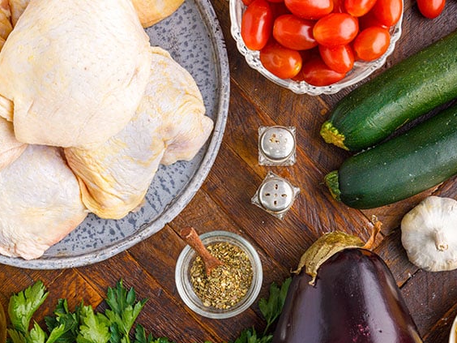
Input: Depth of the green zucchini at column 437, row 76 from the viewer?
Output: 67.6 centimetres
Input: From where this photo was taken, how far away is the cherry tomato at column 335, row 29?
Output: 63.8 centimetres
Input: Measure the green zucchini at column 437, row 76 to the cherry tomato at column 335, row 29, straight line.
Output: 9.0 centimetres
